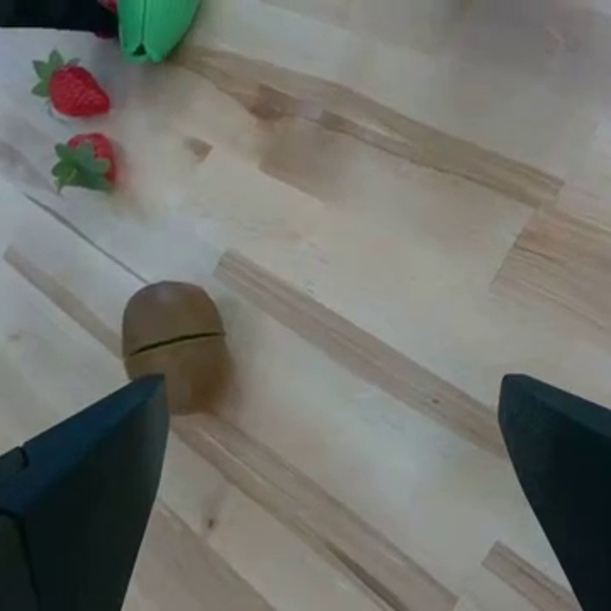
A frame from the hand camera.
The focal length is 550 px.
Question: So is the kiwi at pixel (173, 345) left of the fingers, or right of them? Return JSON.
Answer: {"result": "left"}

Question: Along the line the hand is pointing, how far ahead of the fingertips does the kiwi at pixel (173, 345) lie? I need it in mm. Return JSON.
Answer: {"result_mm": 132}

